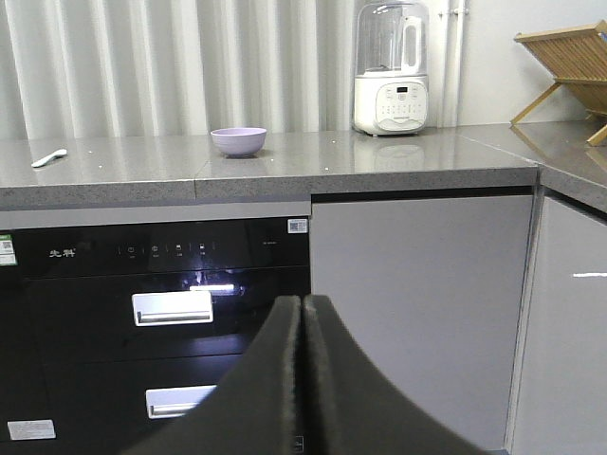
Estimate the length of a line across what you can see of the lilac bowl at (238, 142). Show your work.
Actual span ≈ 11.6 cm
Endpoints: (213, 142), (263, 142)
Apparent span = 263 - 213 = 50 px
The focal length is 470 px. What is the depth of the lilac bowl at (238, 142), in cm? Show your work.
Distance = focal length · actual span / apparent span = 470 · 11.6 / 50 = 109.0 cm
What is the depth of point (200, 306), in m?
1.026
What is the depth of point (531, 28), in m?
1.490
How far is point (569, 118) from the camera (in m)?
1.592
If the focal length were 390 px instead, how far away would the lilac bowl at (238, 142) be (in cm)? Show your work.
Distance = focal length · actual span / apparent span = 390 · 11.6 / 50 = 90.5 cm
